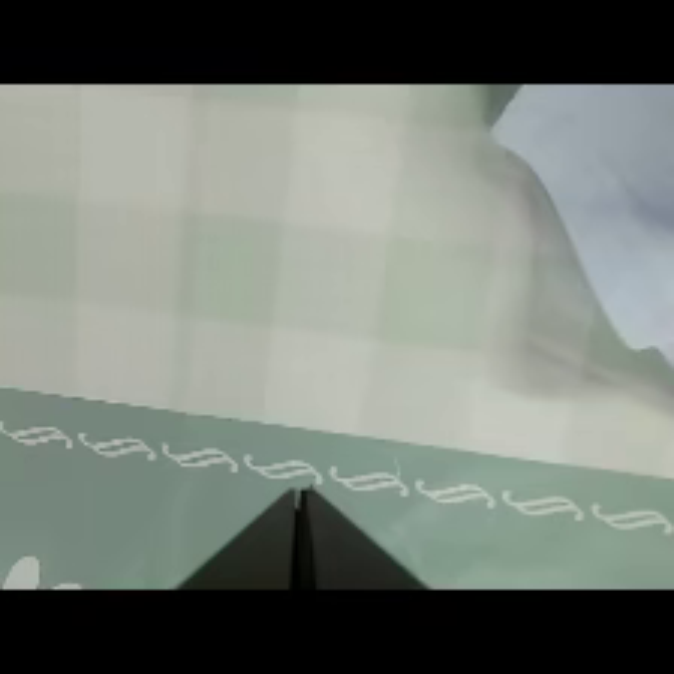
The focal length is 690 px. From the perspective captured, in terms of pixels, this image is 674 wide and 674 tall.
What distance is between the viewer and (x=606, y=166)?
25.1 cm

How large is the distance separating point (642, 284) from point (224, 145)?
0.547 feet

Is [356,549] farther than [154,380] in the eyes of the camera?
No

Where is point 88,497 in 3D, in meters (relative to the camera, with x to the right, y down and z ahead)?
(-0.091, 0.055, 0.308)

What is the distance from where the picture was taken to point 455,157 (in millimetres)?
259

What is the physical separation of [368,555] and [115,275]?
17.7 centimetres

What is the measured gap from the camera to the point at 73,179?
273mm

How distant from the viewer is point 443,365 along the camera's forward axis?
0.279 m

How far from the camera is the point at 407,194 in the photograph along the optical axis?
264 mm

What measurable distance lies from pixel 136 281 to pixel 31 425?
0.083 metres

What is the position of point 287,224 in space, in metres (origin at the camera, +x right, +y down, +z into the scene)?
(-0.002, -0.059, 0.271)

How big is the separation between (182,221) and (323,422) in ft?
0.329

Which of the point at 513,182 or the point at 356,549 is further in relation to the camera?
the point at 513,182

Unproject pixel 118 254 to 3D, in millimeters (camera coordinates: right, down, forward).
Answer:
(-70, -49, 278)

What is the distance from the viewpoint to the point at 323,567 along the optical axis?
0.149 metres

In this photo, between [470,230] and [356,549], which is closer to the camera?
[356,549]

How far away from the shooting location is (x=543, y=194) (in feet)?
0.856

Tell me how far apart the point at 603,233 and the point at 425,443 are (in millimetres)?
106

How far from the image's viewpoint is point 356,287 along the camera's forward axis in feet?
0.902

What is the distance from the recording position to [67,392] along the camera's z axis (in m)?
0.297

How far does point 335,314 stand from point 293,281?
0.85 inches
